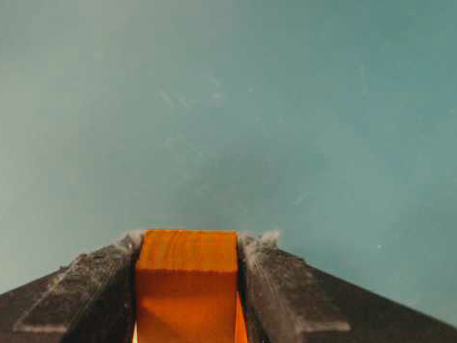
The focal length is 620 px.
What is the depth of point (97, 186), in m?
0.302
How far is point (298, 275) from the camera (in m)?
0.117
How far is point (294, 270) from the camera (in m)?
0.120
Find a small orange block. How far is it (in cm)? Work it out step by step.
Location: (187, 267)
Endpoints: (136, 293), (234, 296)
Apparent span = sqrt((234 - 136)**2 + (296 - 293)**2) = 98 px
True span ~ 2.1 cm
Distance from the camera = focal length * true span / apparent span = 620 * 2.1 / 98 = 13.3 cm
